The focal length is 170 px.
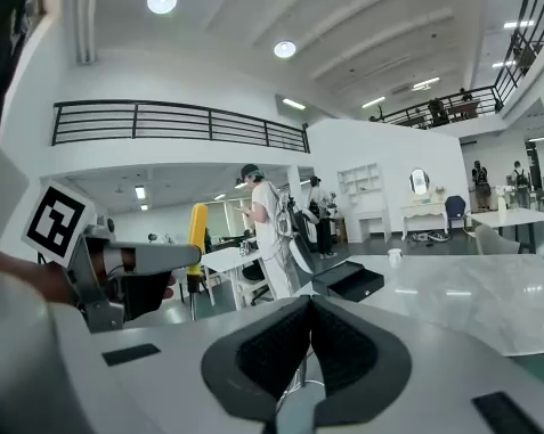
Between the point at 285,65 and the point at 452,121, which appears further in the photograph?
the point at 285,65

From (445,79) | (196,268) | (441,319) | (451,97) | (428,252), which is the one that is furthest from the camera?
(445,79)

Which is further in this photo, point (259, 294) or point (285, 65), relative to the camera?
point (285, 65)

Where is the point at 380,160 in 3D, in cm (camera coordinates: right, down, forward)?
(252.9, -137.4, 341.4)

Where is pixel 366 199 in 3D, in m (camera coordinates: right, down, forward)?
(2.345, -0.424, 3.835)

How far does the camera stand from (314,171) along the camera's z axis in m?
4.909

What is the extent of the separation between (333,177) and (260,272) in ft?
11.396

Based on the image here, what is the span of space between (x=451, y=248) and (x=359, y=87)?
6.758m

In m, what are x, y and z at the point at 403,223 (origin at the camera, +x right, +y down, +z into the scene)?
(2.903, 0.182, 3.129)

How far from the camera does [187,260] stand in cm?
19.7

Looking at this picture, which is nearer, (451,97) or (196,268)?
(196,268)

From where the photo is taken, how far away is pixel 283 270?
1623 millimetres

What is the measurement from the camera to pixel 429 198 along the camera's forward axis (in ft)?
8.872

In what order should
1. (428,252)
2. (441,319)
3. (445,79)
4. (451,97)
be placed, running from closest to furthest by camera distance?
(441,319), (428,252), (451,97), (445,79)

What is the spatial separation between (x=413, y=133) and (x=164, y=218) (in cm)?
879.0

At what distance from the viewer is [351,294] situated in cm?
61.8

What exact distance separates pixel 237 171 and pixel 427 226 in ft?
15.215

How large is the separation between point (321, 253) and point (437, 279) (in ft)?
10.556

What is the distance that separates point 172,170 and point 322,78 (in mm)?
5902

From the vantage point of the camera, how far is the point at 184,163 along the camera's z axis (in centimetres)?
310.5

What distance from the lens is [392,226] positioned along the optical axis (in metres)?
3.449

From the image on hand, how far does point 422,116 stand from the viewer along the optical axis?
344.7cm

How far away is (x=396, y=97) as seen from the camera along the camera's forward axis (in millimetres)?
5003
